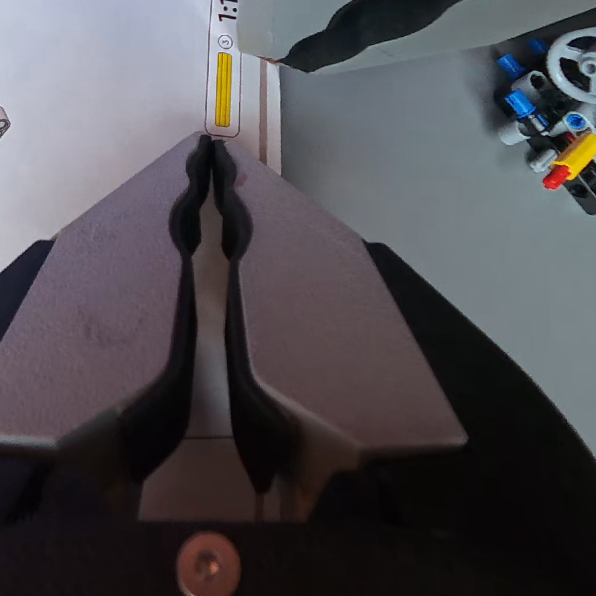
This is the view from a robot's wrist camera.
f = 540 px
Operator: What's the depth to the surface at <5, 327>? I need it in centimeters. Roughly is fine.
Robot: 8
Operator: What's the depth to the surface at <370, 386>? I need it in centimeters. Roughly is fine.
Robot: 8
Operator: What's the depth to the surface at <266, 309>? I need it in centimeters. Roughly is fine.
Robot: 8
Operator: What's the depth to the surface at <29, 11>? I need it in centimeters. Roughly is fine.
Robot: 13
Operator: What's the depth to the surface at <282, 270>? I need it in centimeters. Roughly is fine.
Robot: 9
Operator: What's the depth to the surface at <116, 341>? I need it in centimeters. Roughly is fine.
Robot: 8
